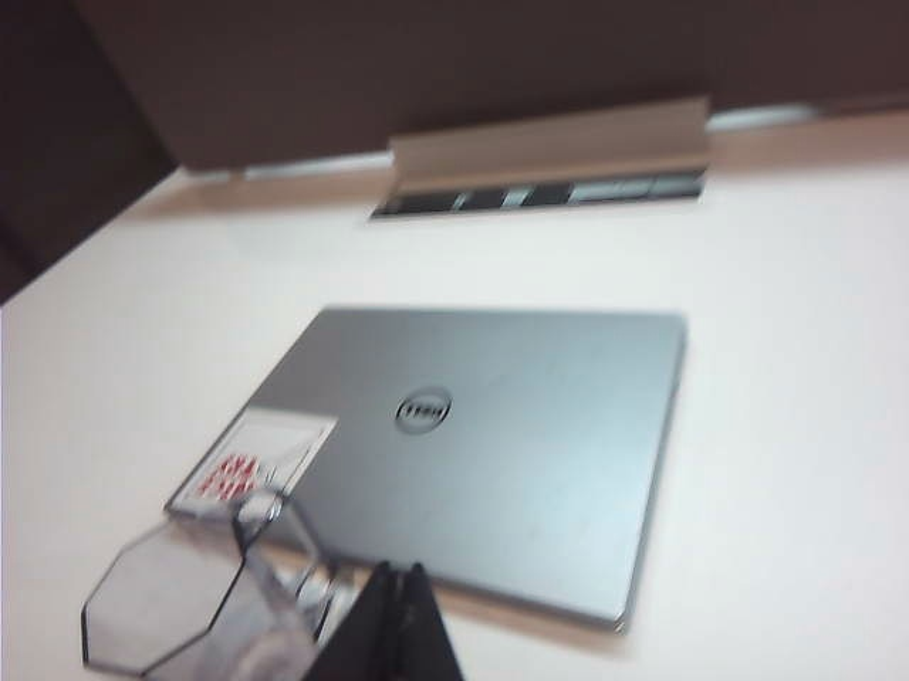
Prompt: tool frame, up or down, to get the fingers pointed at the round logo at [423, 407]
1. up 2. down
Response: 2. down

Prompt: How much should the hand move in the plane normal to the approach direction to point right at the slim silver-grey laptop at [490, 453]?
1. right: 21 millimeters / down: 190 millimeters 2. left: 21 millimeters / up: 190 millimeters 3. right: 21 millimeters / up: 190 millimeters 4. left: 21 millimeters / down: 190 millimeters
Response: 1. right: 21 millimeters / down: 190 millimeters

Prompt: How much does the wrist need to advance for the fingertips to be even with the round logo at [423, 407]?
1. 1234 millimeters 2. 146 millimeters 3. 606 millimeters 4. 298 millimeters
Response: 4. 298 millimeters

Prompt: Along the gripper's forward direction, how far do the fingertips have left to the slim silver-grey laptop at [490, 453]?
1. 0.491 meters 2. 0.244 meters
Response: 2. 0.244 meters

